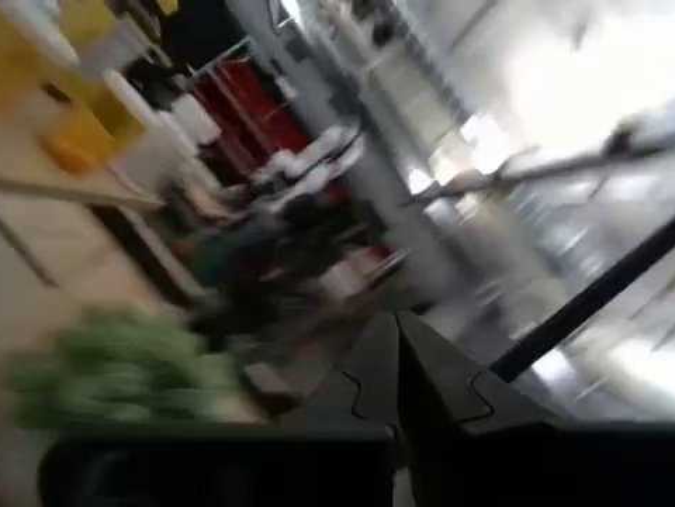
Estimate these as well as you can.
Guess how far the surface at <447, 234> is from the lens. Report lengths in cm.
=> The camera is 517 cm from the surface at <447, 234>.
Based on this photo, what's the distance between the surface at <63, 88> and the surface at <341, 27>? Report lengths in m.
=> ~5.00 m
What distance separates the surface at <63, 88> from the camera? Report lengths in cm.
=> It's 40 cm away.
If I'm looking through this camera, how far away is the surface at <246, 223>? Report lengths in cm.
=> It's 261 cm away.
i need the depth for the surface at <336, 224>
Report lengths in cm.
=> 64 cm or so.
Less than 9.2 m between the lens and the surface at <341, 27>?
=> yes
